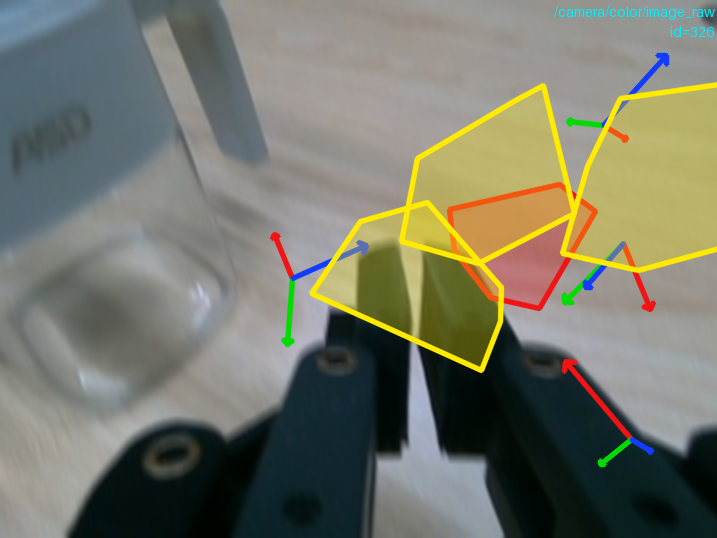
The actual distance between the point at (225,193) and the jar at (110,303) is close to 2.7 inches.
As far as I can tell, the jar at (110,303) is 7.2 inches from the camera.
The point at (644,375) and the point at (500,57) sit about 8.3 inches from each other.
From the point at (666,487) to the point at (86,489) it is 5.8 inches.
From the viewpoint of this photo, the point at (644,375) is 5.9 inches away.
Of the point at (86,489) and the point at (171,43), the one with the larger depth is the point at (171,43).
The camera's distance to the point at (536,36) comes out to 11.9 inches.
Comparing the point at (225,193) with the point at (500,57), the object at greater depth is the point at (500,57).
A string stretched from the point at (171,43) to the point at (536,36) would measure 9.4 inches.
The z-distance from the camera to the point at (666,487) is 1.9 inches.
